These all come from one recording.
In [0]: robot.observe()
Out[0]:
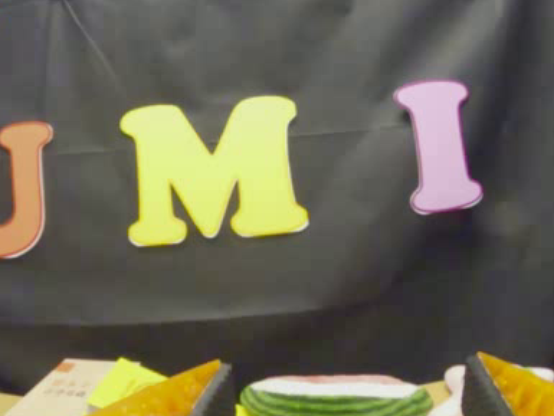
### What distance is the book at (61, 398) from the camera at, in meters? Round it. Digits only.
0.67

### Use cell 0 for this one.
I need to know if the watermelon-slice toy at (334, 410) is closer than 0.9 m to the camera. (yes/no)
yes

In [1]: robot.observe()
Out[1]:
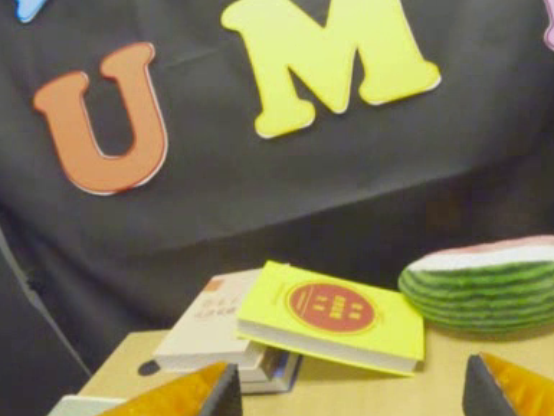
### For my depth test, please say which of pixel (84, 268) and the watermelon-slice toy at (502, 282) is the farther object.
pixel (84, 268)

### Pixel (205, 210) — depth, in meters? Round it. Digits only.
0.97

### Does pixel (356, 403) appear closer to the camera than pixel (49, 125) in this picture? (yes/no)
yes

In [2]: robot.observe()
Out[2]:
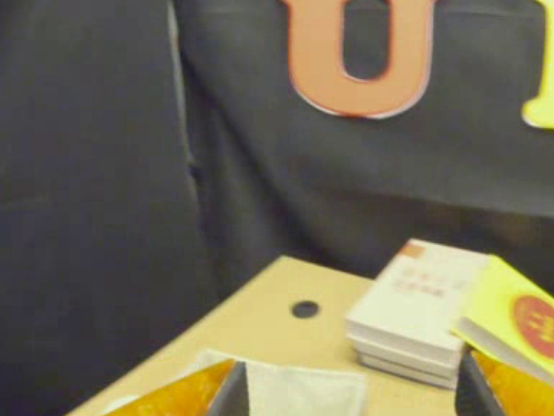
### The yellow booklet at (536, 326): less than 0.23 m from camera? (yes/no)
no

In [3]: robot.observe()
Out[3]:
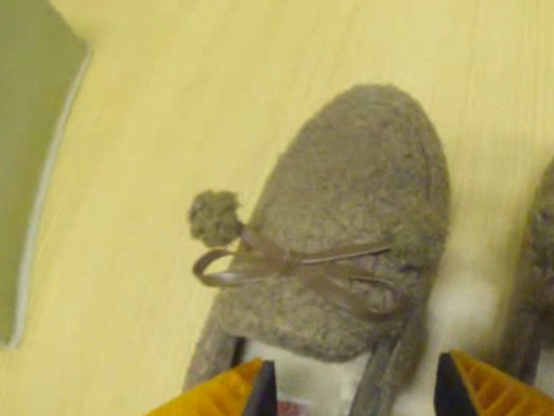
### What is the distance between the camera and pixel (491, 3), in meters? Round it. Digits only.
0.27

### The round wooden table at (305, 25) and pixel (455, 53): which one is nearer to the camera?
pixel (455, 53)

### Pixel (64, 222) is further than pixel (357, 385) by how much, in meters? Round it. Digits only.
0.15

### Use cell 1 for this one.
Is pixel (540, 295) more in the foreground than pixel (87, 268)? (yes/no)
yes

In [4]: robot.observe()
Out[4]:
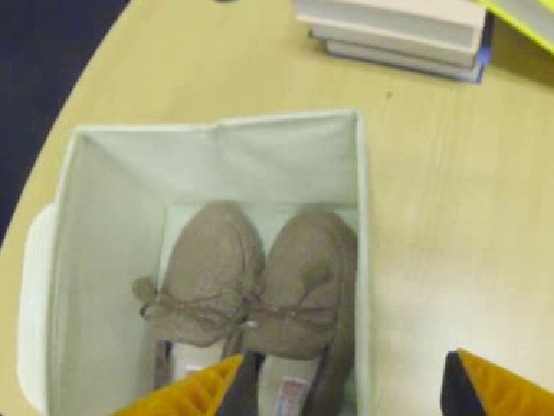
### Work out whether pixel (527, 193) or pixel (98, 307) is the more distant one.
pixel (527, 193)

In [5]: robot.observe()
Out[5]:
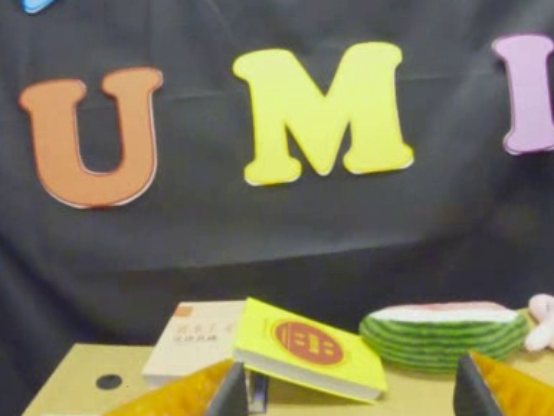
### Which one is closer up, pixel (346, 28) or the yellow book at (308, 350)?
yellow book at (308, 350)

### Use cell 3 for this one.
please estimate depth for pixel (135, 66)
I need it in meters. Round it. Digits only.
0.33

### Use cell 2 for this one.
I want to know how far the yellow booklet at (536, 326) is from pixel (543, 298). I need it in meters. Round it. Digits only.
0.08

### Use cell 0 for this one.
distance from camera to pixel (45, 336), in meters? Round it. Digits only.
0.91

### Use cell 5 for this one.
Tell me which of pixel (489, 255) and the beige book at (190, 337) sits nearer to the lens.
beige book at (190, 337)

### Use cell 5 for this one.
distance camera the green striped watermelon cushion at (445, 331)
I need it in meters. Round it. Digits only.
0.71

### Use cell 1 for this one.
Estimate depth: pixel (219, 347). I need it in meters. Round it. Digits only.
0.64

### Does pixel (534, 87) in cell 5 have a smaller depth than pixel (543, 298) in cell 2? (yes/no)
no

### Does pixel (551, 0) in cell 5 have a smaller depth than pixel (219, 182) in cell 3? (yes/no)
no

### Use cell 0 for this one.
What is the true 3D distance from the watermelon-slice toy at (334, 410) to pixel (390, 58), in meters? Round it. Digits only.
0.79

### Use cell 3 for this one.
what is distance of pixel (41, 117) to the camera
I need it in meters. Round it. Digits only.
0.30

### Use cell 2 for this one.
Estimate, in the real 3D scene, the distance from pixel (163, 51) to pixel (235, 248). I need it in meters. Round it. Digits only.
0.59

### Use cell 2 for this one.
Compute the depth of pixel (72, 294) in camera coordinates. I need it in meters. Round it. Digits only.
1.02

